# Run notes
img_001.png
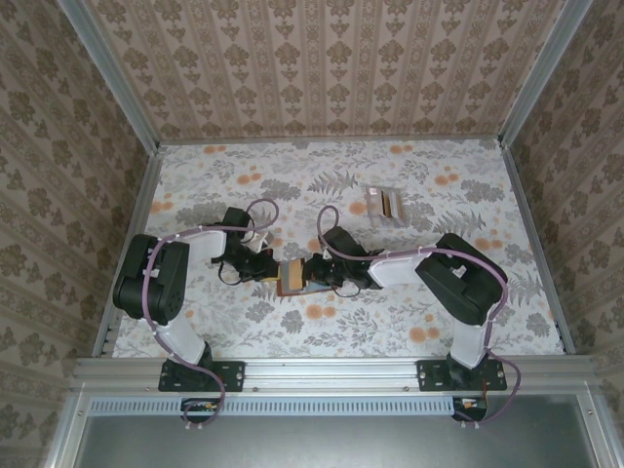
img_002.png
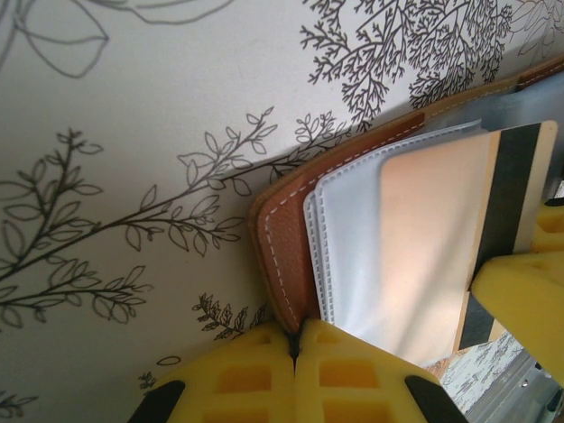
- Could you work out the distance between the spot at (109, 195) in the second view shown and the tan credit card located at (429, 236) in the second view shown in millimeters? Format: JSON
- {"result_mm": 82}
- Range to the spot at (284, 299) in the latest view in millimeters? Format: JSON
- {"result_mm": 80}
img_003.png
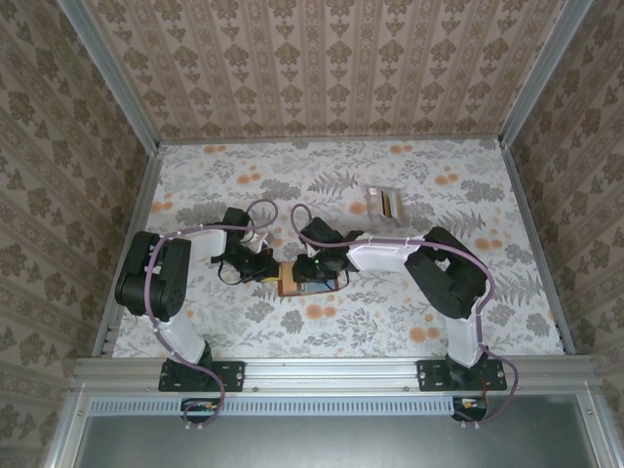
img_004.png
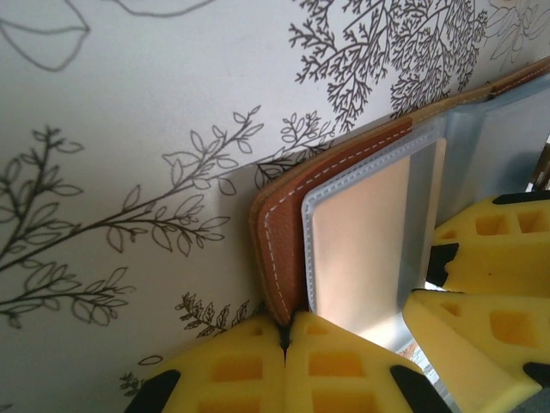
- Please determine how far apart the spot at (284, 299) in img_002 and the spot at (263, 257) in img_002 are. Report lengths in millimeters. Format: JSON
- {"result_mm": 13}
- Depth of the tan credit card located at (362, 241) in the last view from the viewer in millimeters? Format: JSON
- {"result_mm": 90}
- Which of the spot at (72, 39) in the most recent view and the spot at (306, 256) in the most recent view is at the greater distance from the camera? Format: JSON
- {"result": "spot at (306, 256) in the most recent view"}
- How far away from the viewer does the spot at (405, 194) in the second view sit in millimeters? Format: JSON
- {"result_mm": 88}
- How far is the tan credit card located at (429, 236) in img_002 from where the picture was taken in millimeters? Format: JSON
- {"result_mm": 99}
